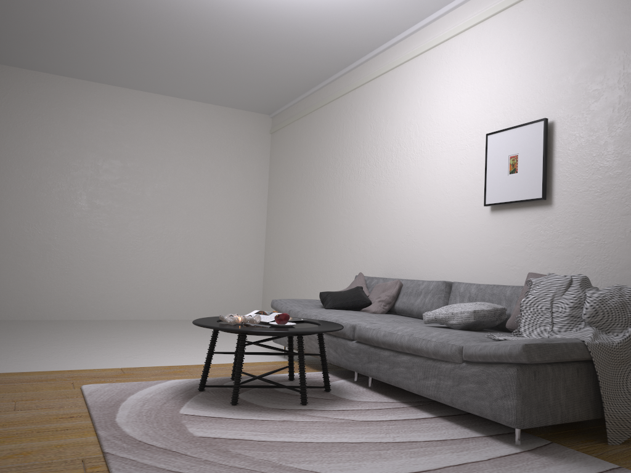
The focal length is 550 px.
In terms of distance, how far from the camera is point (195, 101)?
8.08 meters

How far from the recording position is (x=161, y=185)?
7.81m

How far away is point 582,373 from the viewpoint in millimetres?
2688

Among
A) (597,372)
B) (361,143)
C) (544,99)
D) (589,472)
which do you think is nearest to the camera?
(589,472)

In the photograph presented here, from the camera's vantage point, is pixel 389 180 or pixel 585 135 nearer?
pixel 585 135

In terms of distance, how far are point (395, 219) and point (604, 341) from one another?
290 cm

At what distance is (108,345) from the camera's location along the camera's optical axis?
16.8 ft

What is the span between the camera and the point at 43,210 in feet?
23.2

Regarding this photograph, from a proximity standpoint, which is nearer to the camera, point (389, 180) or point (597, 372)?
point (597, 372)

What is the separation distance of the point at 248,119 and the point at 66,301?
3.68 metres

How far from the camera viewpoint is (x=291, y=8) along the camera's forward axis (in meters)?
5.08

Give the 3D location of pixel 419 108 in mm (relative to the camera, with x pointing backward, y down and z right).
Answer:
(-5229, -1236, 785)

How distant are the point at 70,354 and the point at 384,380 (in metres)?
2.79

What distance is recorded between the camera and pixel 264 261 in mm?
8517

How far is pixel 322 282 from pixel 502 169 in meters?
3.16

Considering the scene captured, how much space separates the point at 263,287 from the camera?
8.46 meters

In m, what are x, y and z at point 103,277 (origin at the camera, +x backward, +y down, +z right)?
(-7.39, 0.55, -3.17)

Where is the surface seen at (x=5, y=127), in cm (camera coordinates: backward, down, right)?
(-690, -138, -419)

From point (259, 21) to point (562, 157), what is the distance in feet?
10.6

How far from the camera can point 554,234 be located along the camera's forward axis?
12.3 feet

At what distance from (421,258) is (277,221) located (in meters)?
3.56

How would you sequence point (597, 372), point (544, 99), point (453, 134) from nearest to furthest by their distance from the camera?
point (597, 372) → point (544, 99) → point (453, 134)

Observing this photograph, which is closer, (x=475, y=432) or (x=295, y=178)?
(x=475, y=432)
